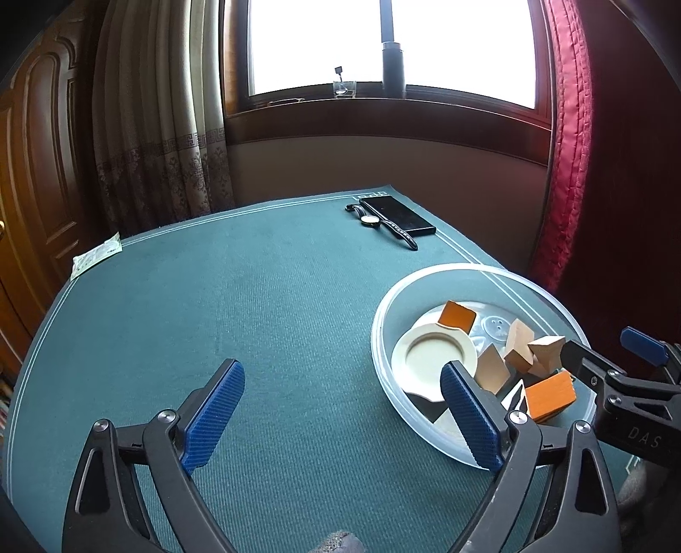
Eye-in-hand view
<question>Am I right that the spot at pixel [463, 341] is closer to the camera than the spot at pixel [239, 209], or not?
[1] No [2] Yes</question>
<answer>2</answer>
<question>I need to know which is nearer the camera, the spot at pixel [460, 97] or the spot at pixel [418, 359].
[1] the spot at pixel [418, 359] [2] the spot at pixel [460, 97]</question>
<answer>1</answer>
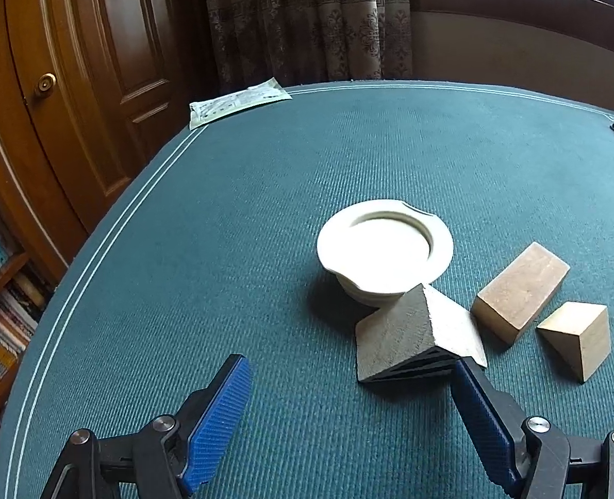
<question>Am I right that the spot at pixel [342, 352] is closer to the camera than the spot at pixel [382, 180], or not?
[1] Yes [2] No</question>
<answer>1</answer>
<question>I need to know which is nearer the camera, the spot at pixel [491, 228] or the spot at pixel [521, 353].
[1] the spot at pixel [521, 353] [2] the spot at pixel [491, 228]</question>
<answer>1</answer>
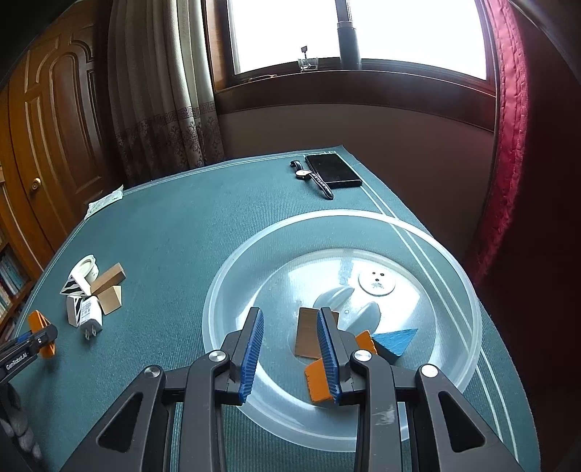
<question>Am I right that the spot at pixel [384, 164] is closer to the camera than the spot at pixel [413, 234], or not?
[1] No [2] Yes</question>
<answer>1</answer>
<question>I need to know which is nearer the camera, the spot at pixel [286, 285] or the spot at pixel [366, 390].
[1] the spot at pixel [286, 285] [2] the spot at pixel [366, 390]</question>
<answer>2</answer>
